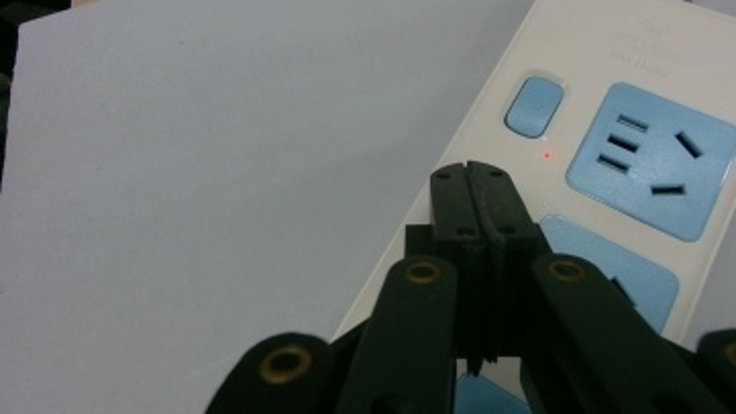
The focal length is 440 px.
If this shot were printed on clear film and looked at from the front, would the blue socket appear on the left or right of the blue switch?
right
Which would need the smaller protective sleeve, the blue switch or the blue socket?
the blue switch
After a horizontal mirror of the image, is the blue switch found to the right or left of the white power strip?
right
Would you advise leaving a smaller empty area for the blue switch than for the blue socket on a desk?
yes
